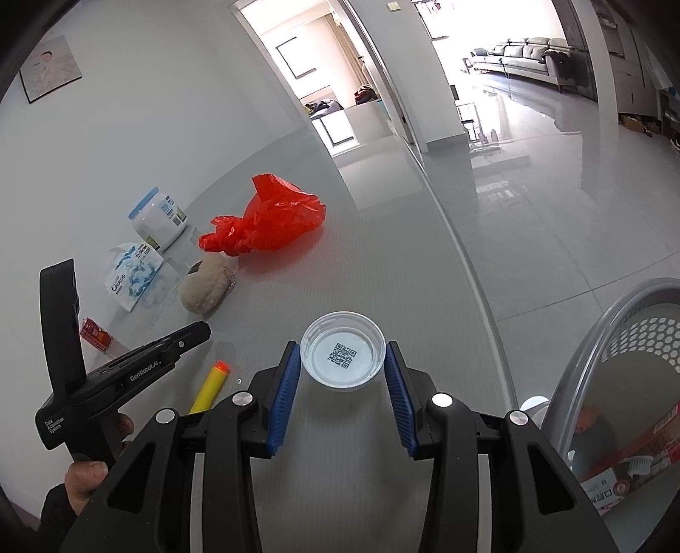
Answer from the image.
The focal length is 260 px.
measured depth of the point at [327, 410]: 14 cm.
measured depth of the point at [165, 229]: 58 cm.
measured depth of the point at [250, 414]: 7 cm.
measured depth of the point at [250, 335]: 21 cm.
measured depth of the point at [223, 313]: 26 cm.
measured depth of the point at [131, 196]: 73 cm.
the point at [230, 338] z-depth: 22 cm.
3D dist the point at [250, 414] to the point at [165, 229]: 71 cm.
